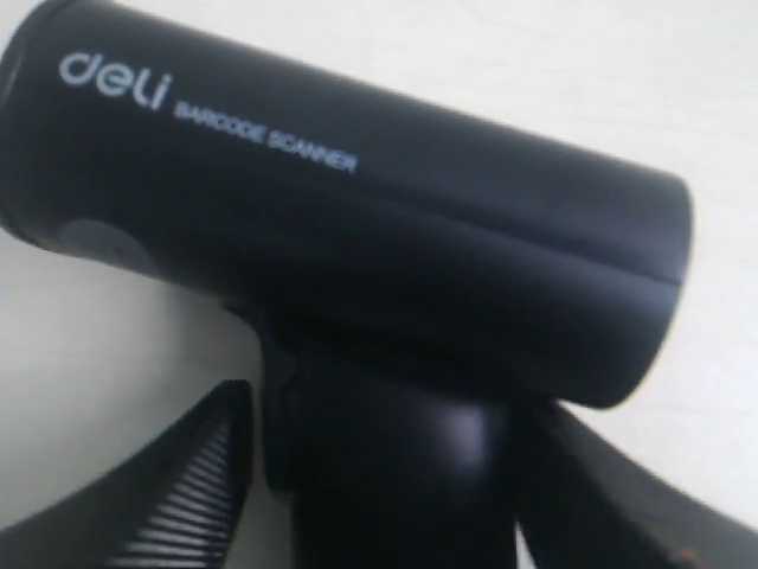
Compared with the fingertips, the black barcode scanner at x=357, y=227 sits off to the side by 0.1 in left.
